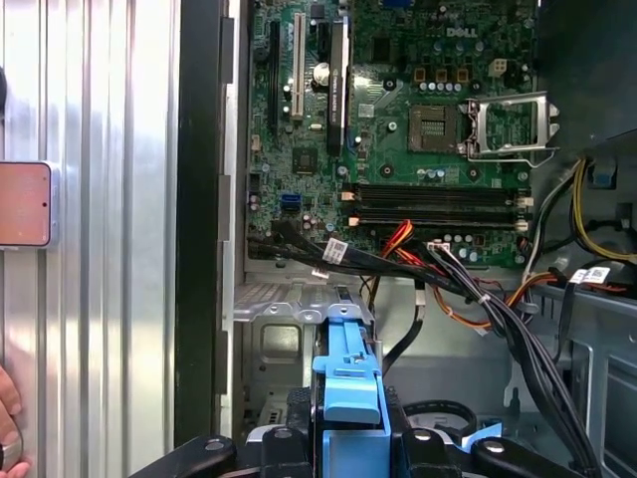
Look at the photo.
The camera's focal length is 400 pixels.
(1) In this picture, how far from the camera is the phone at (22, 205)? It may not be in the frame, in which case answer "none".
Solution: From the viewpoint of this photo, the phone at (22, 205) is 0.351 metres away.
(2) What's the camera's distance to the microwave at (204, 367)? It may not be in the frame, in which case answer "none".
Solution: none
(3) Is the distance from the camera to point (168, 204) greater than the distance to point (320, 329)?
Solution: Yes.
